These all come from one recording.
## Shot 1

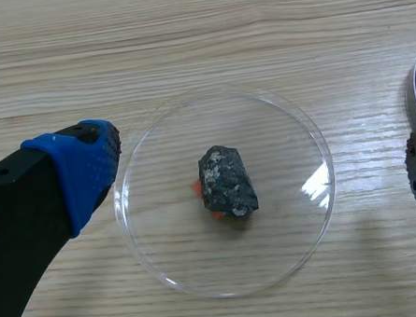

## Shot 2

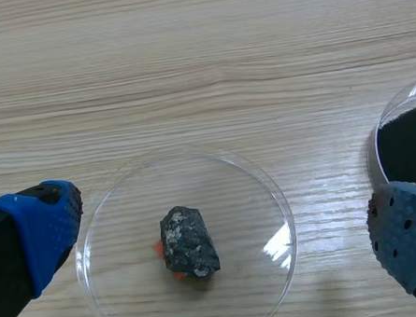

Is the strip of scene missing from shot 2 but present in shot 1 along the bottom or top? bottom
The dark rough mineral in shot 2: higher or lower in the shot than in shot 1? lower
